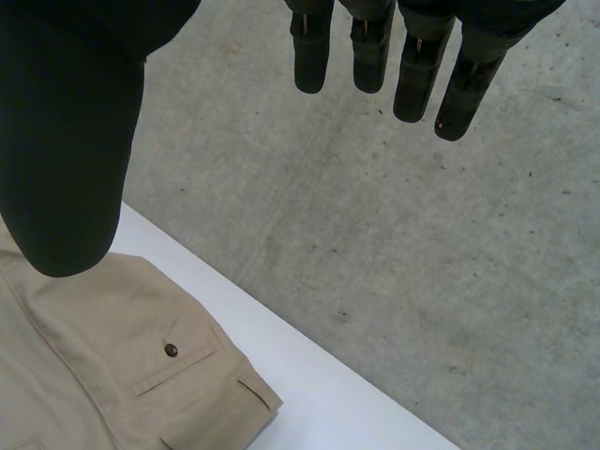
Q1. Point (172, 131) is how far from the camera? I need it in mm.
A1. 798 mm

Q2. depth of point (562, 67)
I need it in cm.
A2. 57.5 cm

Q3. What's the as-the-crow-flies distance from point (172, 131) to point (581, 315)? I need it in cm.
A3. 82.3 cm

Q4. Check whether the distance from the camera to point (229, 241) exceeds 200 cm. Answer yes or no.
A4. No

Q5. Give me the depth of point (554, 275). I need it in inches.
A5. 22.8 in

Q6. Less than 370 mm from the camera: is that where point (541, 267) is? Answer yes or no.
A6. No

